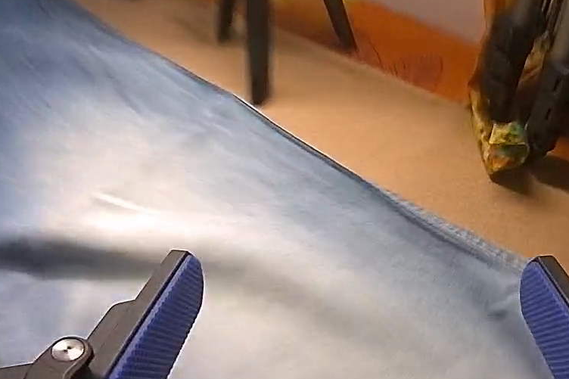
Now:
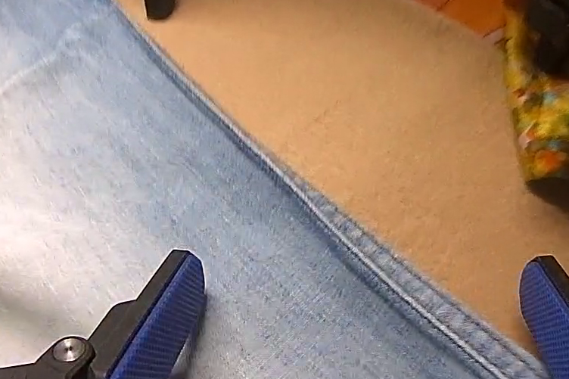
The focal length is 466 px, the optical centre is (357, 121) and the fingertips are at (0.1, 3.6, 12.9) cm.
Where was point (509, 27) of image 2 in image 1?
[472, 97]
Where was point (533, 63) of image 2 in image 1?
[487, 116]
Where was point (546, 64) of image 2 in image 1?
[496, 116]
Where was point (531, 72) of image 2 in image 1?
[487, 121]
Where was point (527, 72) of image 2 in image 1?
[484, 121]
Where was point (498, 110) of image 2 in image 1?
[470, 142]
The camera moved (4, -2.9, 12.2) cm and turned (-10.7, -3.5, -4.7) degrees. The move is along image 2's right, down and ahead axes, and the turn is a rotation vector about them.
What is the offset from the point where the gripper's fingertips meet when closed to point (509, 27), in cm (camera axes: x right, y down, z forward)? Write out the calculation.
Same point in image 1: (472, 97)
Lens distortion: small
Corrected for the turn = (472, 97) rotated by (10.7, 3.5, 4.7) degrees = (512, 18)
Shift in y = 18 - 27 = -9 px, too small to triangulate
Estimated depth ~ 16.3 cm
Right of the camera ~ 5.6 cm
Down from the camera ~ -3.5 cm
From the fingertips = (right, down, depth) - fingertips = (5.6, -3.5, 16.3) - (0.1, 3.6, 12.9) = (5.5, -7.1, 3.4) cm
If I closed now, would that point be between the fingertips? no
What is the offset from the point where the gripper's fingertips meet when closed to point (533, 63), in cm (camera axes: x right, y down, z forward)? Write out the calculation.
Same point in image 1: (487, 116)
Lens distortion: too large to triangulate
Estimated depth ~ 14.6 cm
Right of the camera ~ 5.8 cm
Down from the camera ~ -1.9 cm
From the fingertips = (right, down, depth) - fingertips = (5.8, -1.9, 14.6) - (0.1, 3.6, 12.9) = (5.7, -5.5, 1.7) cm
If I closed now, would that point be between the fingertips? no
